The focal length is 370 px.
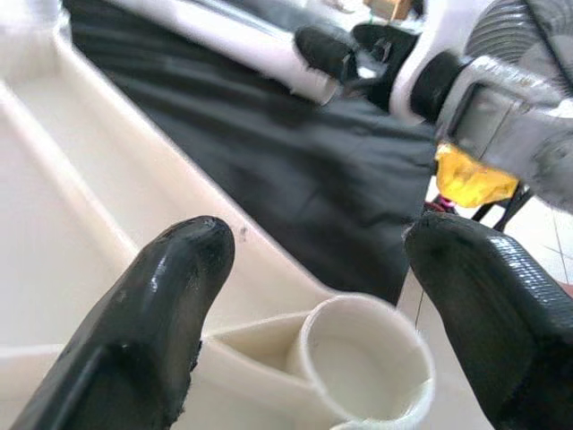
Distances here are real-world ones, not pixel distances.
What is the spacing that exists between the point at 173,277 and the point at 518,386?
0.207ft

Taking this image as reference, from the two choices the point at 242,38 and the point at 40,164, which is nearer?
the point at 40,164

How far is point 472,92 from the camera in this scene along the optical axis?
22.3 cm

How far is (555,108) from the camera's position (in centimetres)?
20.3

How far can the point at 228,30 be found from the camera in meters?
0.35

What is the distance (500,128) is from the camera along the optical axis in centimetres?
21.7

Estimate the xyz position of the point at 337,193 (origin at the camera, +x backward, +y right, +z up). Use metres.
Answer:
(-0.293, 0.038, 0.019)

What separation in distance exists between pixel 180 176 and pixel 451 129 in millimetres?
174

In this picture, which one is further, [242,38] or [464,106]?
[242,38]

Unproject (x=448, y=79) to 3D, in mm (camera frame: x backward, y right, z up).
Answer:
(-228, 100, 86)

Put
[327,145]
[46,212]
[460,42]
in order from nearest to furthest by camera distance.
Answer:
[46,212] < [460,42] < [327,145]

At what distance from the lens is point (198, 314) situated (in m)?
0.08

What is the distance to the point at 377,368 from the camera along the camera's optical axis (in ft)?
0.50

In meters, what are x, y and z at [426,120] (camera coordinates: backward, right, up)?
(-0.250, 0.094, 0.066)

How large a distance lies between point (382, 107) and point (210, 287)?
22.2cm

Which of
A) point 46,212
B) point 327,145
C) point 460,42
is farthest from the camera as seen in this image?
point 327,145

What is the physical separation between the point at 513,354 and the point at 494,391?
0.01m

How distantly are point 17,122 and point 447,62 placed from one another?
26.3cm

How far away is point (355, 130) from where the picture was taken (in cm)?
37.4

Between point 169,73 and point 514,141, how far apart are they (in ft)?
0.98

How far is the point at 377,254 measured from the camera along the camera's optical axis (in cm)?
25.2

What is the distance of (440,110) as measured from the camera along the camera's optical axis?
0.774 ft

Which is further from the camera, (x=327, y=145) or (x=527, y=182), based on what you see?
(x=327, y=145)
